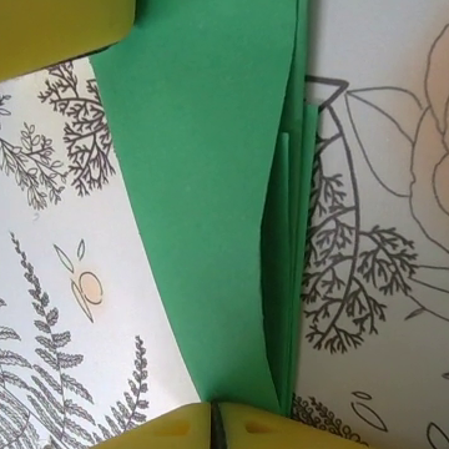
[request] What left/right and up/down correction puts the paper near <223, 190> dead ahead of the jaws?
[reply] Right: 0.0 centimetres, then up: 4.6 centimetres
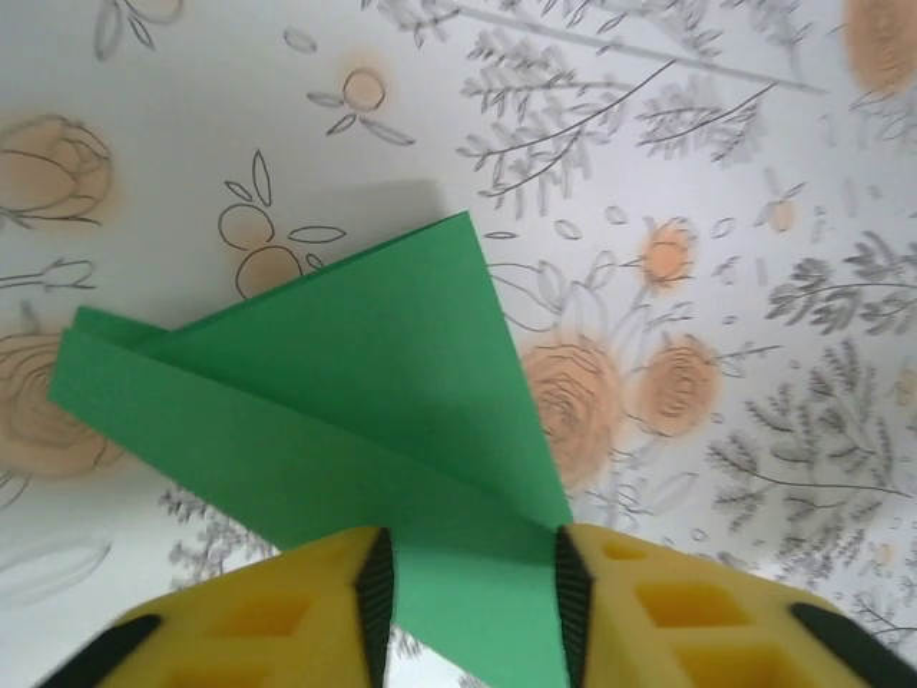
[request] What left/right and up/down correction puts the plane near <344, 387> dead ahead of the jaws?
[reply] Left: 2.6 centimetres, then up: 1.5 centimetres
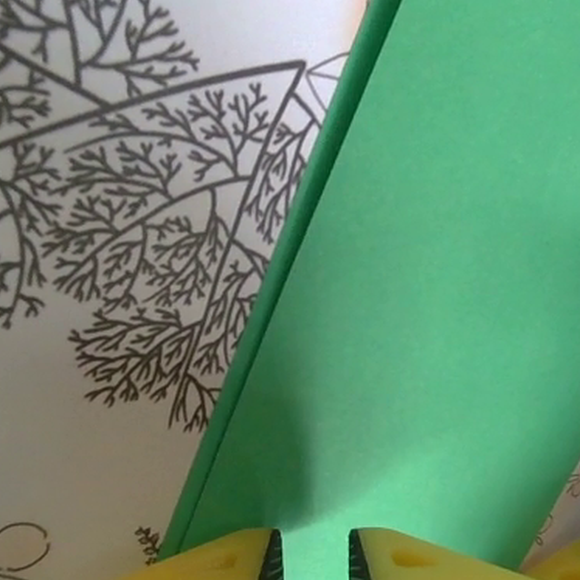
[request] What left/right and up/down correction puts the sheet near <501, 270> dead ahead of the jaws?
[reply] Right: 3.1 centimetres, then up: 3.7 centimetres
